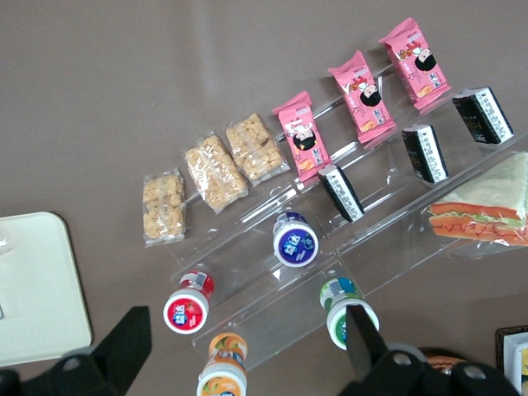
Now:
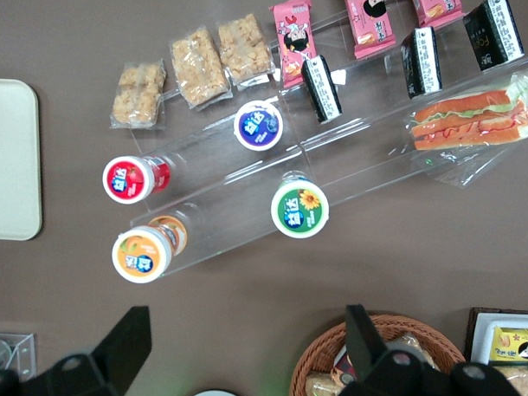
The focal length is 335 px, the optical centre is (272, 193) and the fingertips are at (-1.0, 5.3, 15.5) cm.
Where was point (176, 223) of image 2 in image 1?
[236, 339]
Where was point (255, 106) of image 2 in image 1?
[290, 228]
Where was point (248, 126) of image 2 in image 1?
[288, 249]
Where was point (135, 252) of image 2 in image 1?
[217, 391]
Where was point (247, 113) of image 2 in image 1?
[284, 236]
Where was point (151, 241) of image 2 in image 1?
[229, 379]
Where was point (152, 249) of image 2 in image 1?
[232, 385]
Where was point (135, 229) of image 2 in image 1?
[212, 369]
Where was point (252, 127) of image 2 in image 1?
[291, 249]
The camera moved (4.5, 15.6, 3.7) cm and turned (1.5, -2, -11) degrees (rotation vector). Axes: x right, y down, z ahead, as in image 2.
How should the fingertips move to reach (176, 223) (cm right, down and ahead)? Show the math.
Same point in image 1: (236, 339)
Lens distortion: small
Without the rotation = (236, 339) rotated by (-1.5, 2, 11) degrees = (219, 340)
Parallax in y = 340 − 223 = 117 px
Pixels from centre = 340 − 193 = 147 px
Depth = (focal length × move down − pixels from centre × move ahead) ÷ parallax = (335 × 15.6 − 147 × 3.7) ÷ 117 = (5226 − 543.9) ÷ 117 = 4682.1 ÷ 117 = 40.0 cm
Right of the camera = (x − centre x) × depth ÷ focal length = (176 − 272) × 40.0 ÷ 335 = -11.5 cm
Down from the camera = (y − centre y) × depth ÷ focal length = (223 − 193) × 40.0 ÷ 335 = 3.6 cm
From the fingertips = (right, down, depth) − fingertips = (-11.5, 3.6, 40.0) − (-1.0, 5.3, 15.5) = (-10.5, -1.7, 24.5) cm
Between the fingers? no
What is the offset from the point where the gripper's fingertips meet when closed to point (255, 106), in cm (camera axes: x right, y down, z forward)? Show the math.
Same point in image 1: (290, 228)
Lens distortion: small
Without the rotation = (290, 228) rotated by (-1.5, 2, 11) degrees = (294, 241)
Parallax in y = 241 − 106 = 135 px
Pixels from centre = 241 − 193 = 48 px
Depth = (focal length × move down − pixels from centre × move ahead) ÷ parallax = (335 × 15.6 − 48 × 3.7) ÷ 135 = (5226 − 177.6) ÷ 135 = 5048.4 ÷ 135 = 37.4 cm
Right of the camera = (x − centre x) × depth ÷ focal length = (255 − 272) × 37.4 ÷ 335 = -1.9 cm
Down from the camera = (y − centre y) × depth ÷ focal length = (106 − 193) × 37.4 ÷ 335 = -9.7 cm
From the fingertips = (right, down, depth) − fingertips = (-1.9, -9.7, 37.4) − (-1.0, 5.3, 15.5) = (-0.9, -15.0, 21.9) cm
Between the fingers? no
